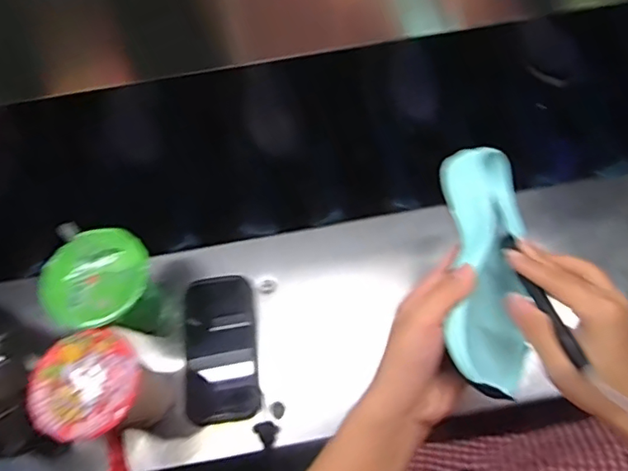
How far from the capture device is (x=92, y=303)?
0.546 meters

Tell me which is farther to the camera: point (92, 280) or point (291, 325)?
point (291, 325)

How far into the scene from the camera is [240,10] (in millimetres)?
569

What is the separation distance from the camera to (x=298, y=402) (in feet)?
2.066

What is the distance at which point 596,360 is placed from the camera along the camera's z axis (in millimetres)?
343

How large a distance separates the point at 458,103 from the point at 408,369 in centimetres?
49.6

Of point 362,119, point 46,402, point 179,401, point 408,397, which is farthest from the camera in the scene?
point 362,119

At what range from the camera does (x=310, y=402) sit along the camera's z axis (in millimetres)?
634

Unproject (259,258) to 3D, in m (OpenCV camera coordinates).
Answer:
(-0.064, 0.027, 0.680)

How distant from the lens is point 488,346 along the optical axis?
1.281 ft

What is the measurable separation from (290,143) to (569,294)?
0.481m

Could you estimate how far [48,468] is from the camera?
0.640 metres

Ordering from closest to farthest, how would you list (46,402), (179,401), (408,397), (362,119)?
(408,397)
(46,402)
(179,401)
(362,119)

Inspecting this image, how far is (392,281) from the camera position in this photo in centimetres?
68.2

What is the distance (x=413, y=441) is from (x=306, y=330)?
11.89 inches

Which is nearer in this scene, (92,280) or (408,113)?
(92,280)

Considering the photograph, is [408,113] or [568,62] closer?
[568,62]

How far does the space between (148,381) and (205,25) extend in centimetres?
37.4

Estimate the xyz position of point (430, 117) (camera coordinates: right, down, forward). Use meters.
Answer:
(0.162, -0.164, 0.768)

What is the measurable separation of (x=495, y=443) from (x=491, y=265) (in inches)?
12.82

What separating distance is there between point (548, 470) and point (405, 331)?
1.043ft

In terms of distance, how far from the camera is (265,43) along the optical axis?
586 millimetres

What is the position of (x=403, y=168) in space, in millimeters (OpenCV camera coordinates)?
(127, -94, 784)
